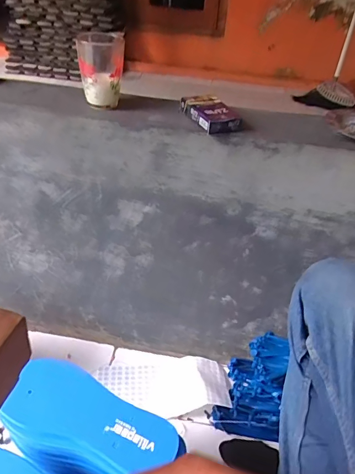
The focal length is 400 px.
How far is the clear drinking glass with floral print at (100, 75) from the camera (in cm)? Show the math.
Endpoints: (100, 32), (100, 108)
Physical size ≈ 11.6 cm
Apparent size = 108 − 32 = 76 px
Depth = focal length × physical size / apparent size = 400 × 11.6 / 76 = 61.1 cm
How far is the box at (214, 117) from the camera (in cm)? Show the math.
Endpoints: (187, 97), (230, 131)
Physical size ≈ 8.2 cm
Apparent size = √((230 − 187)² + (131 − 97)²) = 55 px
Depth = focal length × physical size / apparent size = 400 × 8.2 / 55 = 59.6 cm
